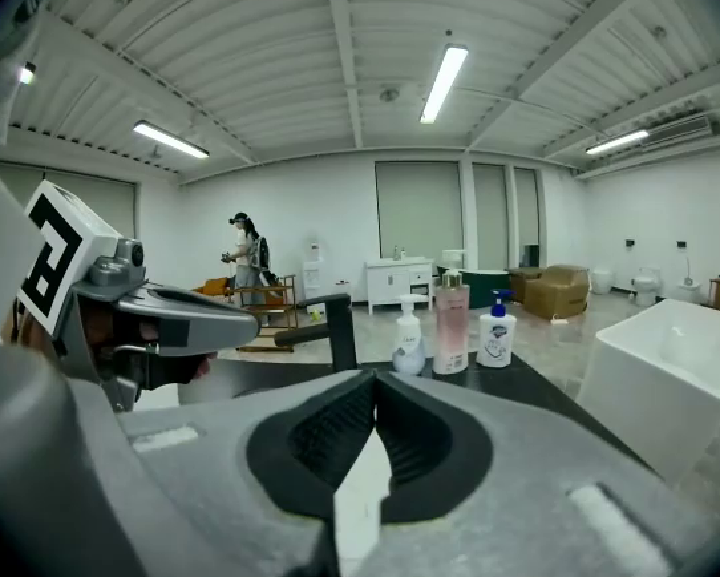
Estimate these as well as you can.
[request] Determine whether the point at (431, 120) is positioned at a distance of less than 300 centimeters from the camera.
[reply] Yes.
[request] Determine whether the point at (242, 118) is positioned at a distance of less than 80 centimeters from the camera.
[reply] No.
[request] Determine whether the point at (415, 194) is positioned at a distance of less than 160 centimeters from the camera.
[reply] No.
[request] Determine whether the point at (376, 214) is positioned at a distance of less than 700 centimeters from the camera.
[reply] Yes.
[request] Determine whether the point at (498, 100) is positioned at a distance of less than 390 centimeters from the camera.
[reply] Yes.
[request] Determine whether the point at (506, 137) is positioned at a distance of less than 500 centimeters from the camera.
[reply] Yes.
